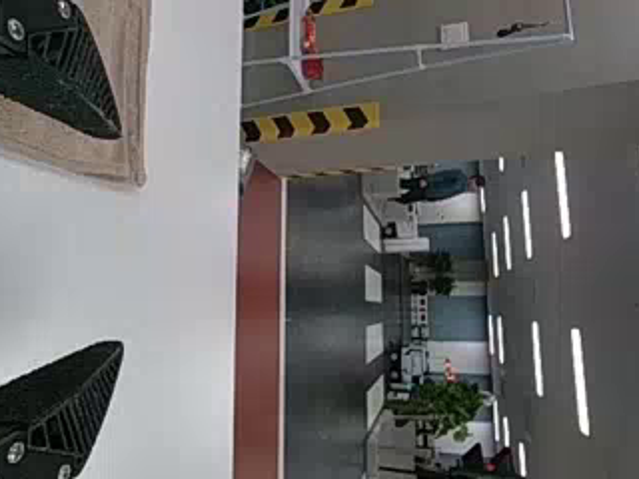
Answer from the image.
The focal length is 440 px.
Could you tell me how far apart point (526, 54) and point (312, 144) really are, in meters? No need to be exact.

1.09 meters

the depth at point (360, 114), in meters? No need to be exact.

2.14 meters

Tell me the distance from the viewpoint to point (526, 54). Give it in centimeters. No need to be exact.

196 centimeters

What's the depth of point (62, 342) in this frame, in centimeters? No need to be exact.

28 centimeters

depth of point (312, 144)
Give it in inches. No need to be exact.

95 inches

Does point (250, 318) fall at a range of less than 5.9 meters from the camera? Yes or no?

yes

